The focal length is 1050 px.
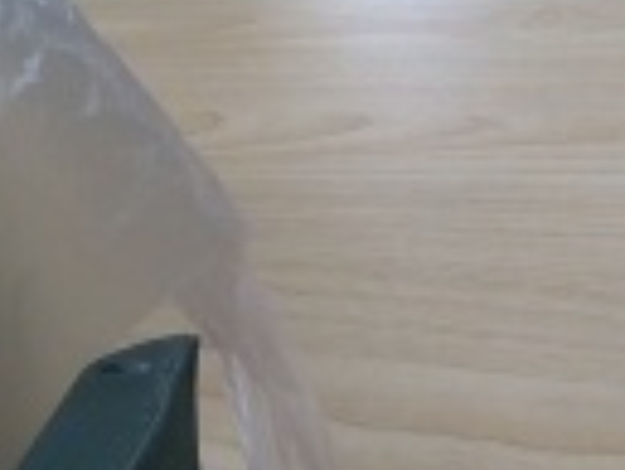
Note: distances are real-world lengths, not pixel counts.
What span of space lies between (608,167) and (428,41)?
9.2 centimetres

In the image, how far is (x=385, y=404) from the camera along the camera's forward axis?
22.5 cm

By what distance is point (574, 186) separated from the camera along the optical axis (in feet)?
0.88

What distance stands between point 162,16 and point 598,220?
20.9 cm

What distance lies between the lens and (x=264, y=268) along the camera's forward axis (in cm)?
27.2

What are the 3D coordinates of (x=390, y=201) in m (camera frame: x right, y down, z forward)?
(0.021, -0.008, 0.282)

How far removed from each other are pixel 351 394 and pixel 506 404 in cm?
3.4

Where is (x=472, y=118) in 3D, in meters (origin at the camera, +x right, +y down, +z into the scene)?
(0.046, -0.032, 0.302)

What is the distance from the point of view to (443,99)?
0.31 m

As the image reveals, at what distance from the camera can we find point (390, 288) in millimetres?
254

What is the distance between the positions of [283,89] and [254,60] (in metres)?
0.03

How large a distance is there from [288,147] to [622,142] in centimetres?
9.6

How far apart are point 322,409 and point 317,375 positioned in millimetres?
14

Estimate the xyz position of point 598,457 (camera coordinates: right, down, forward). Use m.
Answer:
(0.056, 0.043, 0.199)

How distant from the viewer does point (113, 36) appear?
399mm

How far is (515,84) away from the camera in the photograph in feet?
1.02

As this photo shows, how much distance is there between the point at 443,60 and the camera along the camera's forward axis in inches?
13.02

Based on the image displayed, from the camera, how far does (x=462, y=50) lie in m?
0.33
